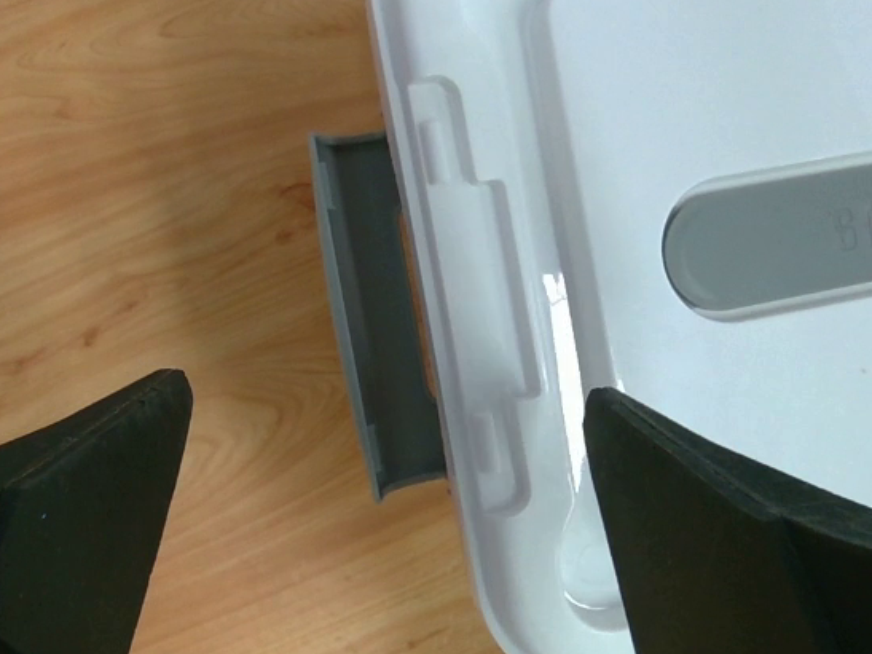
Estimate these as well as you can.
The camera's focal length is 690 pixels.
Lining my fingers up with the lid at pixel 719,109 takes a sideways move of 85 mm right.
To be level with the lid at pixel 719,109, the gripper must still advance 73 mm.
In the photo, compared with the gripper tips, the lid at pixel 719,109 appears higher.
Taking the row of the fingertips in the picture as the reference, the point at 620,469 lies below it.
